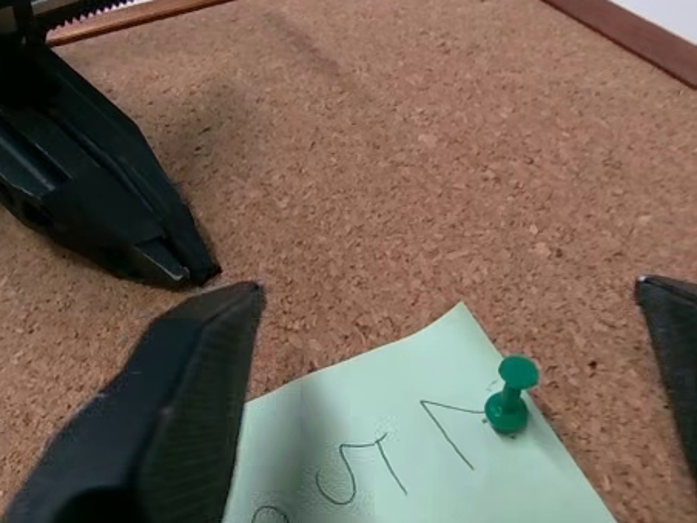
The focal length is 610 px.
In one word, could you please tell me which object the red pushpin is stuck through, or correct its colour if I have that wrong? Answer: Green
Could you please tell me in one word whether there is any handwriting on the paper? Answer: Yes
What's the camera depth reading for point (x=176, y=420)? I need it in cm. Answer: 6.5 centimeters.
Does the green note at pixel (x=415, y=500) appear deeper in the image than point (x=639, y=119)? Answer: No.
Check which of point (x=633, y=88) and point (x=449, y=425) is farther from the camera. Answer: Point (x=633, y=88).
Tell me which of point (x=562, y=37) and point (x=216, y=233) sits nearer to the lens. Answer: Point (x=216, y=233).
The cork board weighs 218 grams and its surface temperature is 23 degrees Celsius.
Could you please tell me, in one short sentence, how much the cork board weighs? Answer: The cork board weighs 218 grams.
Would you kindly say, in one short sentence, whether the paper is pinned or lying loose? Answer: The paper is pinned to the board.
